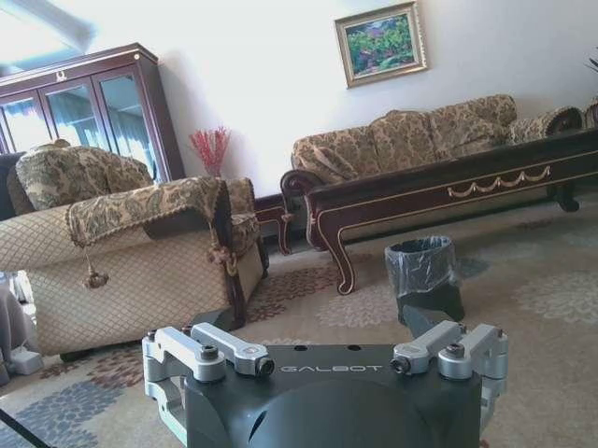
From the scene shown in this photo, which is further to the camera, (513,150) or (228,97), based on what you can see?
(228,97)

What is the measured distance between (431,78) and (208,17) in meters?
2.251

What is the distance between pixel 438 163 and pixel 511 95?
105.19 inches

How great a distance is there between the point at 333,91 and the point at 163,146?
5.571ft

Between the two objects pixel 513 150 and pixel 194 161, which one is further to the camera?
pixel 194 161

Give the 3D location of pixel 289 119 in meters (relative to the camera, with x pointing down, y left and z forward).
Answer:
(-1.088, 0.111, 3.664)

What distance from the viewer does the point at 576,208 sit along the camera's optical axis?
232.1 cm

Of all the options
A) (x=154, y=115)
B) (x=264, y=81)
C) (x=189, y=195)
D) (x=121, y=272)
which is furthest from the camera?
(x=264, y=81)

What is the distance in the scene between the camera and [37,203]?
4.949ft

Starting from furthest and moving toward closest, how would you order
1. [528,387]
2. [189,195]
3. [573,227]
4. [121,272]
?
[573,227], [121,272], [189,195], [528,387]

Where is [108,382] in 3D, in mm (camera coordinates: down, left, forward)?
(558, 696, 1328)

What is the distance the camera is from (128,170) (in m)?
2.107

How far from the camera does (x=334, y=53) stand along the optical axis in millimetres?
3563

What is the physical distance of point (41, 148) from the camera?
1530 mm

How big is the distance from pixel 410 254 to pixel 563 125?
224.3cm

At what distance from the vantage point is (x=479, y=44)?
3.490 m

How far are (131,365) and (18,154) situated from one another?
3.268 ft

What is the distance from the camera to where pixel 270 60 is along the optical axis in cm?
359.7

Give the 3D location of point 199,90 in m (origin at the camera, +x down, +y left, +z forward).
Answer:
(-1.390, 1.008, 3.662)

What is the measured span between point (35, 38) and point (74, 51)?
0.396 meters

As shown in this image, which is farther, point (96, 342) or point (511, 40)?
point (511, 40)

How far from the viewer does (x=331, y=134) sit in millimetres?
3402

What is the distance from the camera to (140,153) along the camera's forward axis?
133.72 inches
